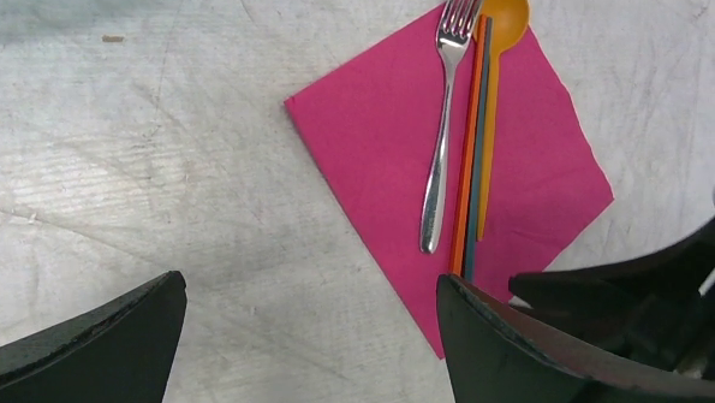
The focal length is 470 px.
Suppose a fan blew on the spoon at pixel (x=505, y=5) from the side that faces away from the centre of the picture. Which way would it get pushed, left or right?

left

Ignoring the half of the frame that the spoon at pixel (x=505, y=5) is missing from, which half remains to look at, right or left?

right

